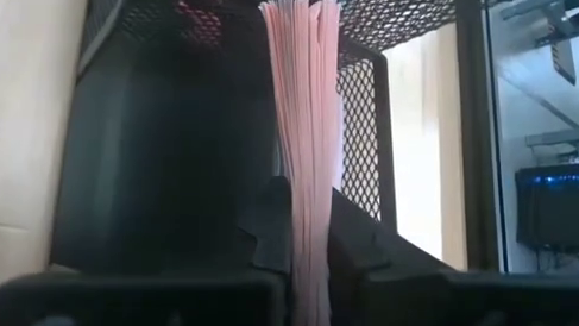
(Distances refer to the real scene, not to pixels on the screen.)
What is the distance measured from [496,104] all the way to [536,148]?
2949 mm

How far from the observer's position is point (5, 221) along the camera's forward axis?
10.6 cm

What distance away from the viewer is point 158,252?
133mm

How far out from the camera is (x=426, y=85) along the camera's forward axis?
273mm

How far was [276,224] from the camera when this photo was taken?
7.8 centimetres

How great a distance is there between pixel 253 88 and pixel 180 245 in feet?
0.233

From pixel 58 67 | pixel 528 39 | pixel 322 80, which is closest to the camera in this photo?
pixel 322 80

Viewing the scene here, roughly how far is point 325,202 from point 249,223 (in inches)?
0.68

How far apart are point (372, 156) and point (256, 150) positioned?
0.159 feet

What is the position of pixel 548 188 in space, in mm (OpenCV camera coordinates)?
(1549, 149, 2456)

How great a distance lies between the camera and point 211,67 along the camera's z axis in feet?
0.507

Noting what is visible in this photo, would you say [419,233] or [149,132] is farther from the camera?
[419,233]

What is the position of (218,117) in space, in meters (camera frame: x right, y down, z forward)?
(-0.029, -0.019, 0.154)

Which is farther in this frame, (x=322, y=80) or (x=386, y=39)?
(x=386, y=39)

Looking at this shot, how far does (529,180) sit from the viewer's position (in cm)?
254.2

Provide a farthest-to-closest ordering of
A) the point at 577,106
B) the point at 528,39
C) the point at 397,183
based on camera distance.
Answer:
the point at 577,106 > the point at 528,39 > the point at 397,183

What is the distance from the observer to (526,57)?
9.623ft

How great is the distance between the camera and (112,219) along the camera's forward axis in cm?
12.5

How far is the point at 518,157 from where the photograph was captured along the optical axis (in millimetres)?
2618

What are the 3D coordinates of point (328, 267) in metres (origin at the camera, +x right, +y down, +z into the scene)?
(0.007, 0.020, 0.077)

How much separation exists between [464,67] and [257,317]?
319 mm

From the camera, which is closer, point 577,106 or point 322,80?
point 322,80

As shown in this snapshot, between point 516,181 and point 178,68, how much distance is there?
284.2 centimetres
